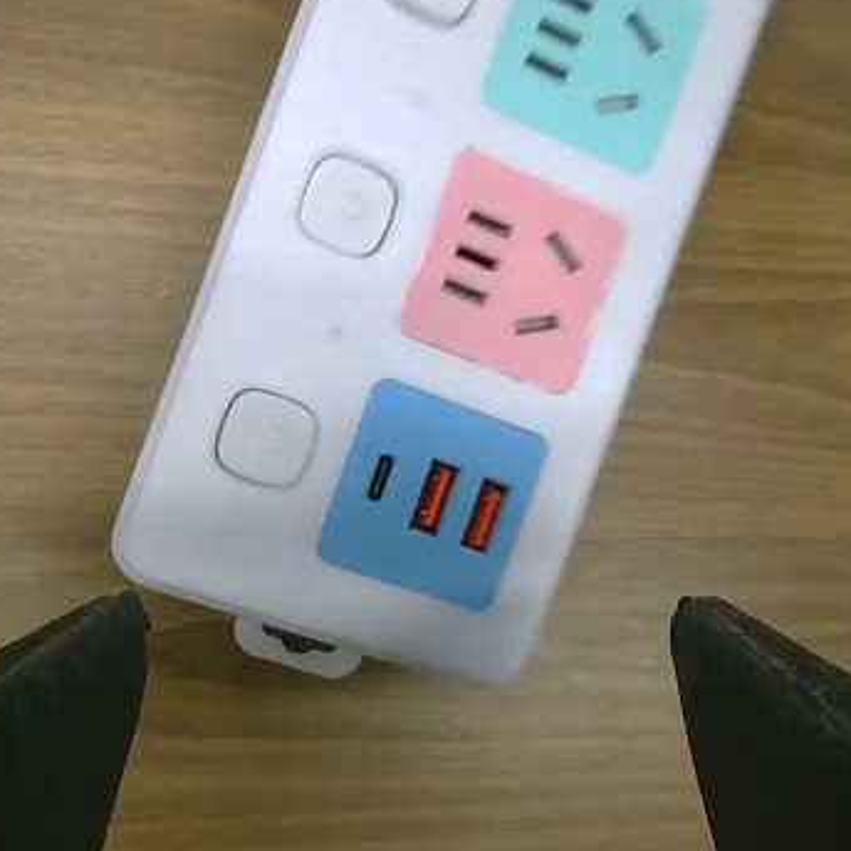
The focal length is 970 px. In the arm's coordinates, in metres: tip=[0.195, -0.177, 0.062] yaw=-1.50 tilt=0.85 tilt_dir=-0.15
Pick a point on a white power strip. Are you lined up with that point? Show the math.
White power strip: at (503, 100)
Going straight down, the gripper lands at: (384, 595)
Offset right in the picture ≈ 0.021 m
Offset up in the picture ≈ 0.086 m
Picture right, in the arm's axes = (cos(yaw), sin(yaw)) = (cos(-1.50), sin(-1.50)) = (0.071, -0.997)
Picture up, in the arm's axes = (-sin(yaw), cos(yaw)) = (0.997, 0.071)
Move = offset right × picture right + offset up × picture up = 0.021 × (0.071, -0.997) + 0.086 × (0.997, 0.071) = (0.087, -0.015) m
Goal = tip + move = (0.195, -0.177) + (0.087, -0.015) = (0.282, -0.192) m
Distance to move = √(0.087² + (-0.015)²) = 0.088 m
Lined up (within 0.02 m)? 0.088 ≥ 0.02, so no
